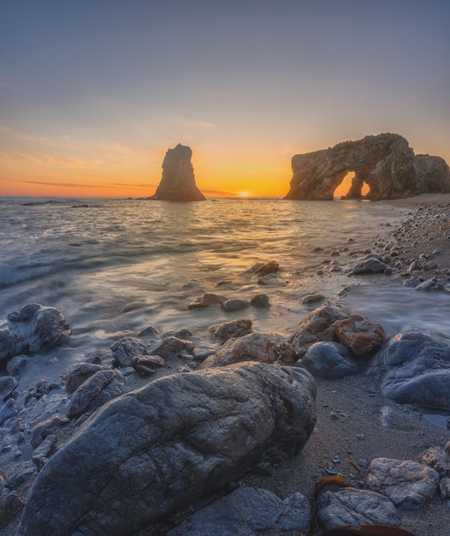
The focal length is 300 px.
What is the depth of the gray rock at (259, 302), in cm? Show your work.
Endpoints: (249, 302), (269, 302)
Actual span ≈ 36.3 cm
Span in the image = 269 - 249 = 20 px
Distance from the camera = focal length · actual span / span in the image = 300 · 36.3 / 20 = 544.5 cm
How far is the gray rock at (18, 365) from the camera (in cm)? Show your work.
Endpoints: (7, 372), (27, 356)
Actual span ≈ 33.3 cm
Span in the image = √((27 - 7)² + (372 - 356)²) = 26 px
Distance from the camera = focal length · actual span / span in the image = 300 · 33.3 / 26 = 384.2 cm
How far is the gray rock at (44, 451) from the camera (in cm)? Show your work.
Endpoints: (55, 435), (34, 464)
Actual span ≈ 27.9 cm
Span in the image = √((55 - 34)² + (464 - 435)²) = 36 px
Distance from the camera = focal length · actual span / span in the image = 300 · 27.9 / 36 = 232.5 cm
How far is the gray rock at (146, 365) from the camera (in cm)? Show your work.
Endpoints: (131, 365), (164, 365)
Actual span ≈ 38.4 cm
Span in the image = 164 - 131 = 33 px
Distance from the camera = focal length · actual span / span in the image = 300 · 38.4 / 33 = 349.1 cm
